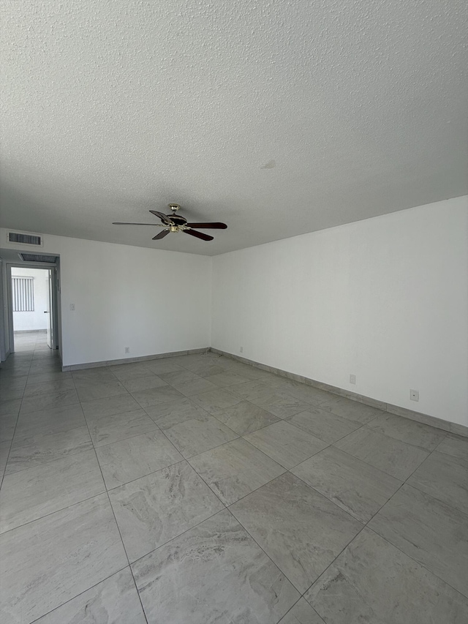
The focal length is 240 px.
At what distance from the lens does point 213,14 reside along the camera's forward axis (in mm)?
986

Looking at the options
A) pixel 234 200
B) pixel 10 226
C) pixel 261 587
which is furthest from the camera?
pixel 10 226

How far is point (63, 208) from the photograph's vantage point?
3129 millimetres

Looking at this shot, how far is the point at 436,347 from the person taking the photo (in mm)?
2797

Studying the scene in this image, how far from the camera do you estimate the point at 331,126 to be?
1.61 m

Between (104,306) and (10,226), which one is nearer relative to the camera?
(10,226)

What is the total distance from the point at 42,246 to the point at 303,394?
513 centimetres

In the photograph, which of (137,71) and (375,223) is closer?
(137,71)

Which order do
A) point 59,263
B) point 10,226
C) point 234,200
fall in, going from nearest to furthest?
point 234,200, point 10,226, point 59,263

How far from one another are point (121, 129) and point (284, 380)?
4.07 m

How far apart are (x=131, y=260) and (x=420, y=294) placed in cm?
510

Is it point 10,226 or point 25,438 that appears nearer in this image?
point 25,438

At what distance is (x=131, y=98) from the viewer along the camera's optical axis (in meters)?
1.40

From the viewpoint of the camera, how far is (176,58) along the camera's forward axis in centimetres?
117

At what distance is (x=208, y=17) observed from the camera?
996 mm

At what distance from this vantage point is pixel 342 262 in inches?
144

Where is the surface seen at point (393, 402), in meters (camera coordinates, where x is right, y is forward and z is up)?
(2.05, 3.15, -1.17)

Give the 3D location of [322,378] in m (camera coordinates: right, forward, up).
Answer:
(1.42, 3.94, -1.07)

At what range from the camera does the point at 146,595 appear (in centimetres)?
116

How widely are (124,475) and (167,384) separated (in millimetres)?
2147

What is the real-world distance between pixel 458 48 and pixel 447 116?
49 cm

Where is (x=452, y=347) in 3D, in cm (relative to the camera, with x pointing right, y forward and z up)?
(240, 269, -39)

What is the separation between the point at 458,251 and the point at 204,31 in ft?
9.99
